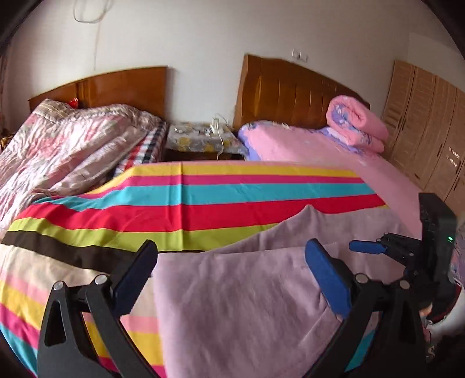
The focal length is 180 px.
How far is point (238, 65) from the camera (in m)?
1.239
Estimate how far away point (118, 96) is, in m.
1.080
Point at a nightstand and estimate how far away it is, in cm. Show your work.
Location: (200, 139)
Edges: (166, 141), (238, 140)
Size in the image = √((238 − 166)² + (141 − 140)²) = 72 px
Actual size ≈ 48.9 cm
Depth = focal length × actual size ÷ size in the image = 180 × 48.9 ÷ 72 = 122.2 cm
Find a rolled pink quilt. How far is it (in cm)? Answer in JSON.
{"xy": [357, 122], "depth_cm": 117.6}
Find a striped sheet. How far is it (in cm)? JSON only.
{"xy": [186, 200], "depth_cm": 35.0}
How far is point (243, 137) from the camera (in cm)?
132.4
